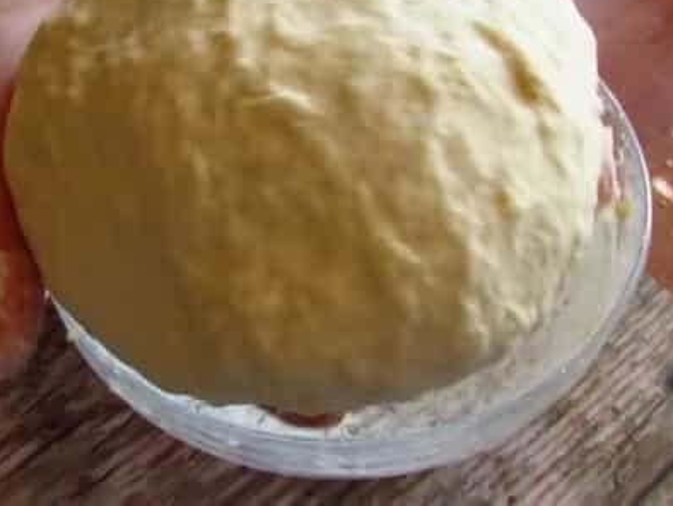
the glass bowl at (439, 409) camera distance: 72 centimetres
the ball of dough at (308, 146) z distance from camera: 65 centimetres
